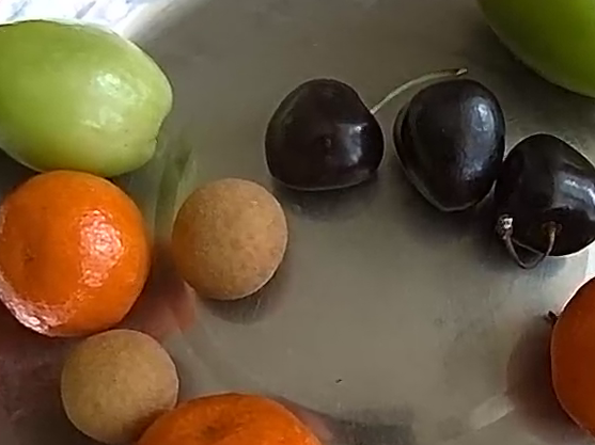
- the dark cherry at pixel (x=324, y=140) aperture needed: 29 mm
